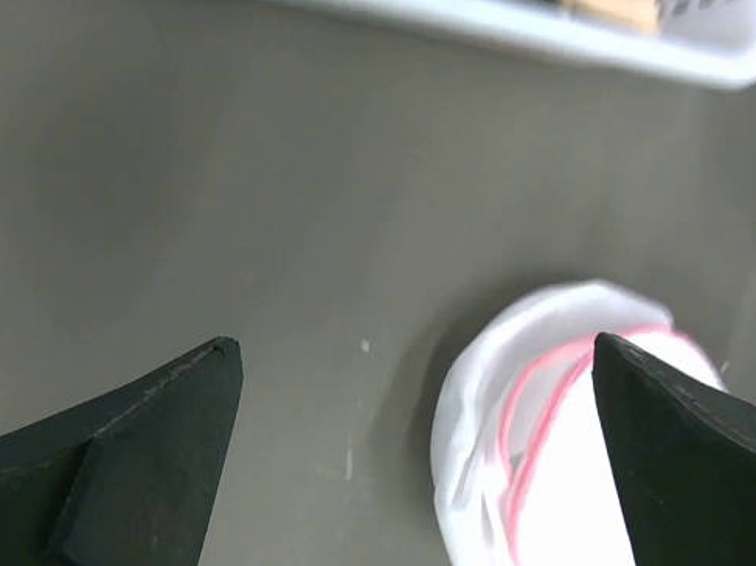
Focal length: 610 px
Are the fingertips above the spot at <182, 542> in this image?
Yes.

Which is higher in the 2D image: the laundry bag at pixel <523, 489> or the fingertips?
The fingertips are higher in the 2D image.

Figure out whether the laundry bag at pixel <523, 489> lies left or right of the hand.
Going by the photo, right.

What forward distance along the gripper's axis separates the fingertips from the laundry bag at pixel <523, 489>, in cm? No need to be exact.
Looks like 2 cm.

